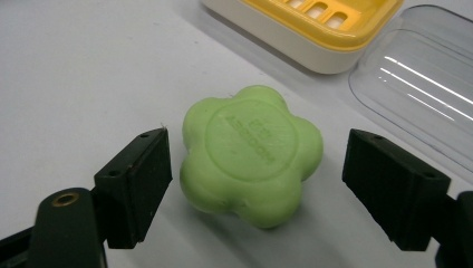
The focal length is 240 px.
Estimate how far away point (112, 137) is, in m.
0.136
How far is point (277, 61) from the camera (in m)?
0.169
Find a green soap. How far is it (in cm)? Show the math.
Location: (254, 146)
Opposite edges: (183, 134), (313, 171)
Size in the image = √((313 − 183)² + (171 − 134)²) = 135 px
True size ≈ 5.8 cm
Depth = focal length × true size ÷ size in the image = 240 × 5.8 ÷ 135 = 10.3 cm
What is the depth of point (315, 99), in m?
0.155
